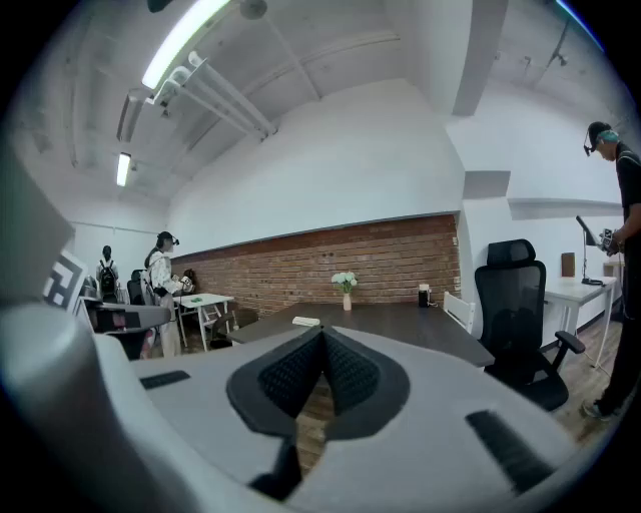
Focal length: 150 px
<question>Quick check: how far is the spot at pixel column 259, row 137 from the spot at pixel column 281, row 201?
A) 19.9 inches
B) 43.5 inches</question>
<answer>B)</answer>
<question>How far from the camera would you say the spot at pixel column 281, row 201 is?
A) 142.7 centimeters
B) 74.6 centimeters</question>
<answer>A)</answer>
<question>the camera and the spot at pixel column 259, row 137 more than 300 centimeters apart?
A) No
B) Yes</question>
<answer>A)</answer>
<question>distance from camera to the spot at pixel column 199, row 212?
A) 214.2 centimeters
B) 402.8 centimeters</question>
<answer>A)</answer>
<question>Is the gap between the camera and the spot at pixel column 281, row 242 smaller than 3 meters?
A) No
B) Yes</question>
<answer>B)</answer>
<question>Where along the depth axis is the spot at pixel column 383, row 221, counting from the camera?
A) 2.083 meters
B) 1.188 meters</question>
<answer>B)</answer>
